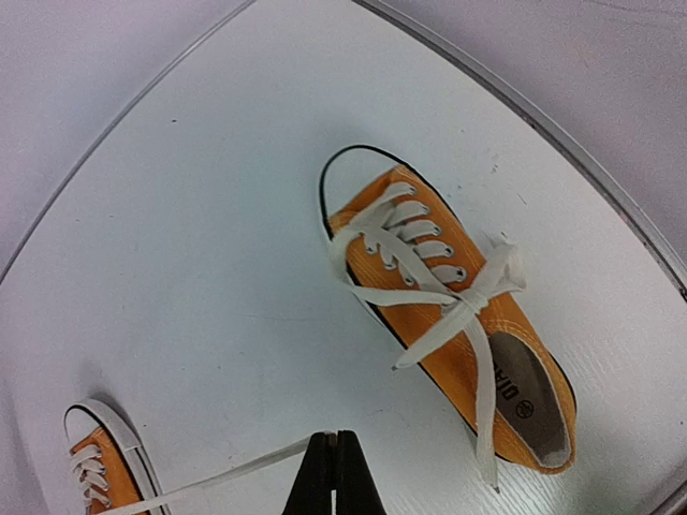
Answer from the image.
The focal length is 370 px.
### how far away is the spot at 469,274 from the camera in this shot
It's about 19.0 centimetres away.

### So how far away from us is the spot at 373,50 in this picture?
33.1 centimetres.

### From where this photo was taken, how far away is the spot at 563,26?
It's roughly 18.6 centimetres from the lens.

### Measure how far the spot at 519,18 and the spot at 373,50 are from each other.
I'd say 15.4 centimetres.

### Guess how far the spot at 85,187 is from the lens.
Estimated at 45.3 centimetres.

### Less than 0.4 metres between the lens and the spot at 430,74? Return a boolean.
True

